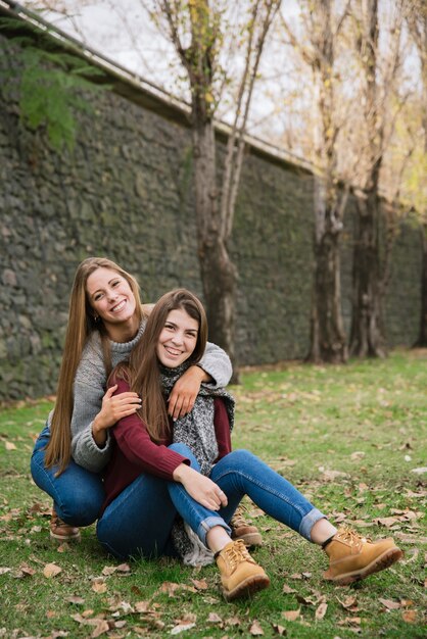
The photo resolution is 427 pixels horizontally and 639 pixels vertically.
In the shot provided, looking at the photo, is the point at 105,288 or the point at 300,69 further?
the point at 300,69

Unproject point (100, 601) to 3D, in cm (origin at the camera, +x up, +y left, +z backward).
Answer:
(-106, 42, -271)

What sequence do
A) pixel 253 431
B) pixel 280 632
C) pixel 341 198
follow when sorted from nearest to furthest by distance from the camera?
1. pixel 280 632
2. pixel 253 431
3. pixel 341 198

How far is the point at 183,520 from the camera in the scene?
3.08m

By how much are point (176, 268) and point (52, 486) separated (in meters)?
8.47

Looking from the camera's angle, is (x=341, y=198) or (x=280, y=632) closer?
(x=280, y=632)

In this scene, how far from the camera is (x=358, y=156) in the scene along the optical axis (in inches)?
483

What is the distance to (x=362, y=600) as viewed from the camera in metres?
2.65

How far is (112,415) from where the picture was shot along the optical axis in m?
2.91

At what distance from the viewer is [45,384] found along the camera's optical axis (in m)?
8.60

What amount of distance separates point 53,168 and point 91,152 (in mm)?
941

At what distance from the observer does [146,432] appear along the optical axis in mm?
2957

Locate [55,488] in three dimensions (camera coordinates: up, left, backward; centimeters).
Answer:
(-75, 70, -323)

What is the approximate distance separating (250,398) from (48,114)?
13.2ft

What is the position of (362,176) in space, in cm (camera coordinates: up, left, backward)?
(252, -261, -1270)

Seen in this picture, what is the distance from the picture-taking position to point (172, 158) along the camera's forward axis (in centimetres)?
1156

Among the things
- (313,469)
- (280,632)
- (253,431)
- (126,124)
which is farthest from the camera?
(126,124)

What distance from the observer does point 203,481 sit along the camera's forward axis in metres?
2.72

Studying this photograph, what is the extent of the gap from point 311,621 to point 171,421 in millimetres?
1044

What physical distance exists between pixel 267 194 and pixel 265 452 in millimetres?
9842

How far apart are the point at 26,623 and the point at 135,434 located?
783 millimetres

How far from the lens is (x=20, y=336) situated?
27.0 ft
